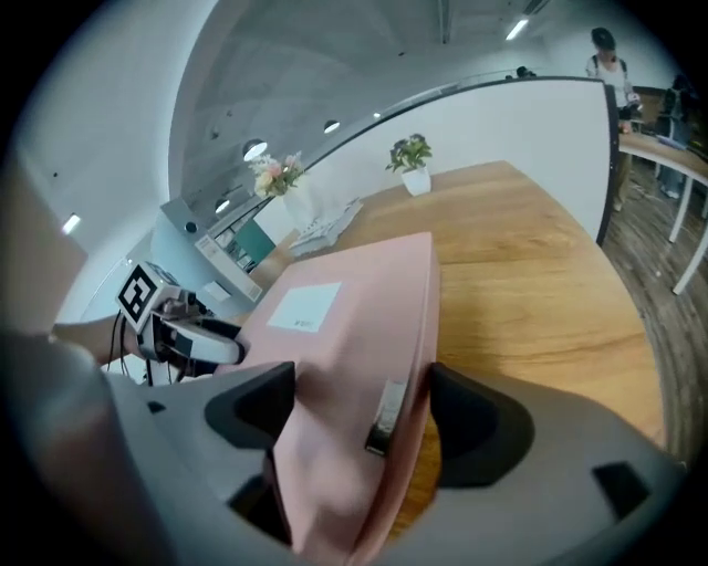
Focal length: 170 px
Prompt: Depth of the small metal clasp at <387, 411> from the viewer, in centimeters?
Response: Maybe 6 cm.

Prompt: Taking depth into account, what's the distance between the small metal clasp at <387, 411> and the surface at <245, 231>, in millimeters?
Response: Just about 1569 mm.

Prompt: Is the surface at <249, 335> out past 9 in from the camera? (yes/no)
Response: no

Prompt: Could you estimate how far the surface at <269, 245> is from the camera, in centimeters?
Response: 119 cm from the camera.

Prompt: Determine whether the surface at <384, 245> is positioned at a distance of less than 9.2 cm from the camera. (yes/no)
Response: no

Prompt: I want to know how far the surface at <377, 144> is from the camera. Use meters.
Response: I'd estimate 0.47 m.

